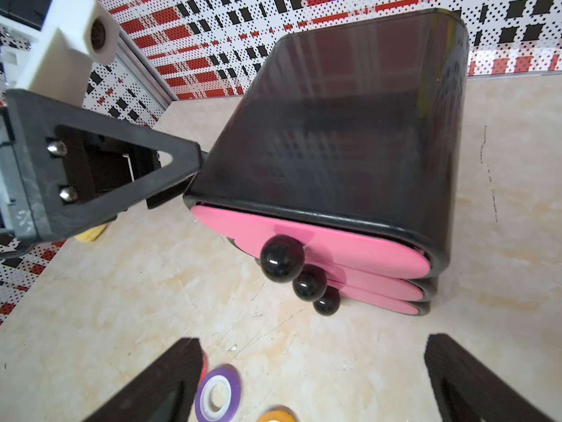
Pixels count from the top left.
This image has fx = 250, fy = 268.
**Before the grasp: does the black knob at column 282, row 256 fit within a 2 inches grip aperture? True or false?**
True.

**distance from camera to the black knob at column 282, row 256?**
About 6.0 inches.

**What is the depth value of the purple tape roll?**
About 11.4 inches.

